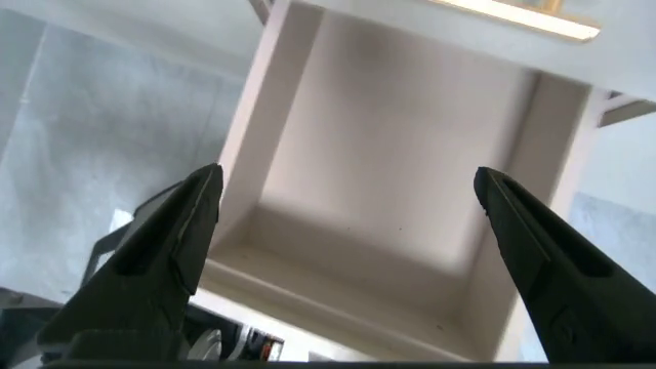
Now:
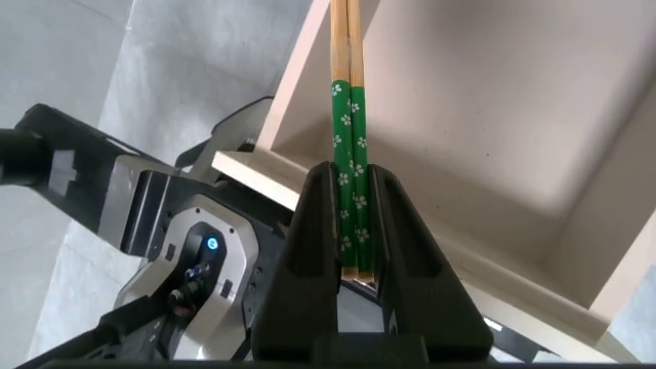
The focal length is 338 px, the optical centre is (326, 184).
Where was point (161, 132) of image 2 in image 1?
[70, 211]
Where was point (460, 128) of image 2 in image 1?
[375, 207]
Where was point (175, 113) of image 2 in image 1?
[87, 188]
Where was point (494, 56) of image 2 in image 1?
[395, 145]
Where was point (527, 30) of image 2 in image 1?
[417, 123]
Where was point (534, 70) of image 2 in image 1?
[427, 155]
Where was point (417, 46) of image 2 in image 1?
[331, 138]
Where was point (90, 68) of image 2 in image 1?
out of view
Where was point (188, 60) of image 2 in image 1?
[99, 134]
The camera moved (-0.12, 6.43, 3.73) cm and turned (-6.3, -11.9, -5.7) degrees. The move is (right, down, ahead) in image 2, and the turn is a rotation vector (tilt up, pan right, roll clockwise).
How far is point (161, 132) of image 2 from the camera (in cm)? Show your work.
In image 1: (70, 211)
Lens distortion: small
Without the rotation = (70, 211) rotated by (6.3, 11.9, 5.7) degrees = (167, 153)
Parallax in y = 153 - 132 = 21 px
Pixels from centre = 153 - 184 = -31 px
Depth = (focal length * move down - pixels from centre * move ahead) / parallax = (338 * 6.43 - (-31) * 3.73) / 21 = (2173.34 - (-115.63)) / 21 = 2288.97 / 21 = 109.0 cm
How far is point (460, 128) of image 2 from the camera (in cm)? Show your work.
In image 1: (375, 207)
Lens distortion: small
Without the rotation = (375, 207) rotated by (6.3, 11.9, 5.7) degrees = (449, 179)
Parallax in y = 179 - 128 = 51 px
Pixels from centre = 179 - 184 = -5 px
Depth = (focal length * move down - pixels from centre * move ahead) / parallax = (338 * 6.43 - (-5) * 3.73) / 51 = (2173.34 - (-18.65)) / 51 = 2191.99 / 51 = 43.0 cm
